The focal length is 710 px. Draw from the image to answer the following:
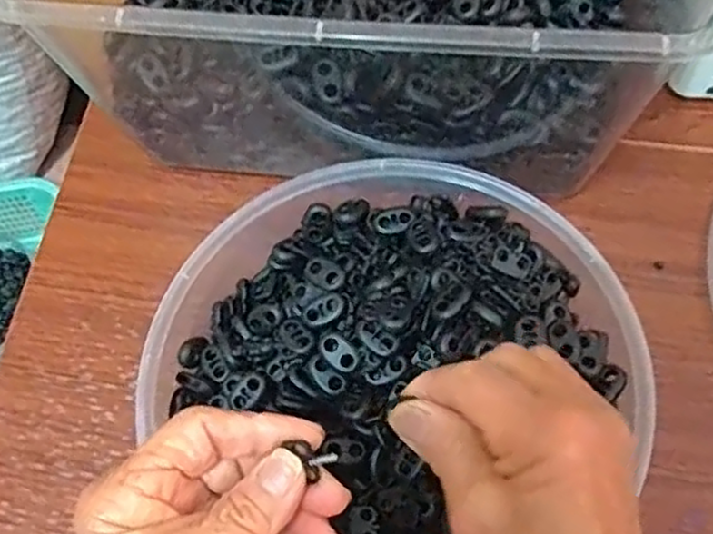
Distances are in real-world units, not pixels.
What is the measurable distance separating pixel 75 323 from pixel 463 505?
25.2 centimetres

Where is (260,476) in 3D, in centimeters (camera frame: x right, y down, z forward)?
(-3.5, 7.6, 25.1)

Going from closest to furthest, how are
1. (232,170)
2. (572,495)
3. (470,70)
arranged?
(572,495)
(470,70)
(232,170)

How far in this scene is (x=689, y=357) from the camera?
1.176 ft

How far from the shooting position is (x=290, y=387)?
32.1cm

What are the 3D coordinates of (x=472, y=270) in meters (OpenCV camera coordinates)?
(0.054, 0.002, 0.333)

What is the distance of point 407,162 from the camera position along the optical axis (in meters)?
0.368

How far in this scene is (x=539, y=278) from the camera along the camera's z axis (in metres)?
0.337

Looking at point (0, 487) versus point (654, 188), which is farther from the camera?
point (654, 188)

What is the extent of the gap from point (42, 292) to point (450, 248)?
0.752ft

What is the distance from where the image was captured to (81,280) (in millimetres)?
401

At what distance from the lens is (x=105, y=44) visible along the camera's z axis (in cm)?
37.3

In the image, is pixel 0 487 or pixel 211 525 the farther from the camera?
pixel 0 487

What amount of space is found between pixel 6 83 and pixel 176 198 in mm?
655

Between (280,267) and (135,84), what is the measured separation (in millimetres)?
120

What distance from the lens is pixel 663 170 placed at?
0.409 m

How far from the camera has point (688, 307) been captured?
1.210 feet

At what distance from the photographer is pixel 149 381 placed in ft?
1.078

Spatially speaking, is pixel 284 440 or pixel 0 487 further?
pixel 0 487

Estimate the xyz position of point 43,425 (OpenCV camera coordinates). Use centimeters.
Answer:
(-16.6, 8.4, 36.9)

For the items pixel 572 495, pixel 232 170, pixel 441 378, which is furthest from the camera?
pixel 232 170

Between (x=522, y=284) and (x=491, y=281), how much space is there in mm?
15

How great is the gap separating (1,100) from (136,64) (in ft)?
2.255
